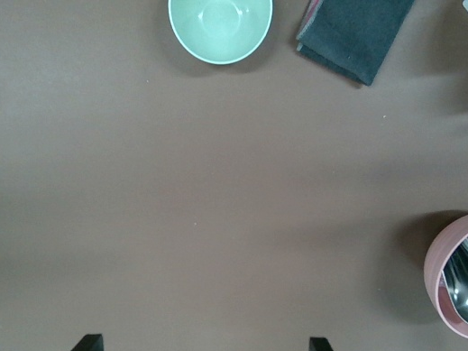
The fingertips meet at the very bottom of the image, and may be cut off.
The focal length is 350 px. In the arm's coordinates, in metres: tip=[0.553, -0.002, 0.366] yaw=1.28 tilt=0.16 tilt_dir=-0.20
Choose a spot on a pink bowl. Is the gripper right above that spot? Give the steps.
Pink bowl: pixel (455, 234)
Where the gripper would land: (218, 190)
Offset right in the image ≈ 0.326 m
Offset up in the image ≈ -0.053 m
Image right, in the arm's axes = (cos(yaw), sin(yaw)) = (cos(1.28), sin(1.28)) = (0.287, 0.958)
Image up, in the arm's axes = (-sin(yaw), cos(yaw)) = (-0.958, 0.287)
Move = offset right × image right + offset up × image up = 0.326 × (0.287, 0.958) + (-0.053) × (-0.958, 0.287) = (0.144, 0.297) m
Goal = tip + move = (0.553, -0.002) + (0.144, 0.297) = (0.697, 0.295) m
Length of the move = √(0.144² + 0.297²) = 0.330 m
Lined up (within 0.02 m)? 0.330 ≥ 0.02, so no
